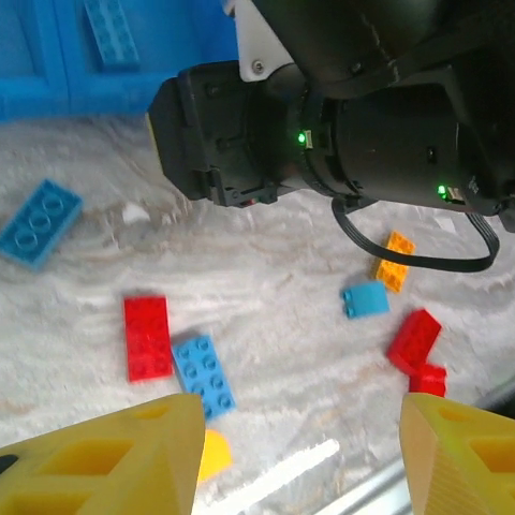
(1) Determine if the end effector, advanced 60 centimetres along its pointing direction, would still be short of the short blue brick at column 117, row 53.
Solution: nope
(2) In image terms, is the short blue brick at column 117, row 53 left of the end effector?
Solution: yep
